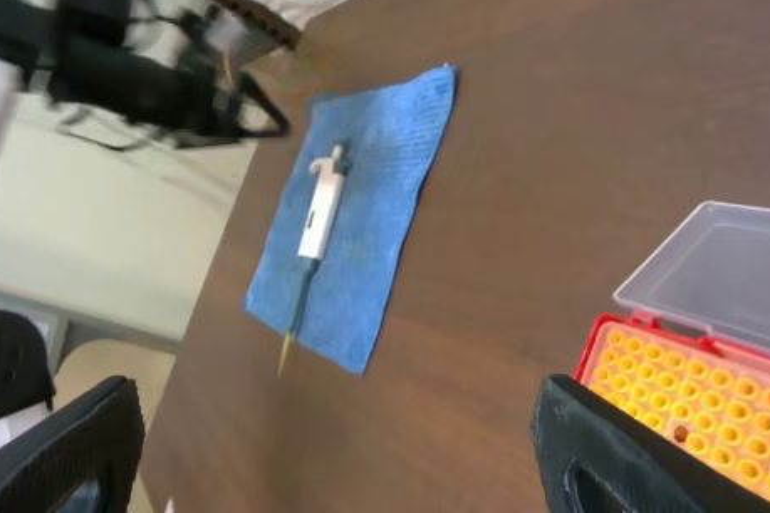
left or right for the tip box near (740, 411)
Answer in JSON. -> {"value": "right"}
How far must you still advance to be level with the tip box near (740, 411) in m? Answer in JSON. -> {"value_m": 0.076}
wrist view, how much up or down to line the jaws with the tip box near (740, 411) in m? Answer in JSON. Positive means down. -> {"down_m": 0.090}
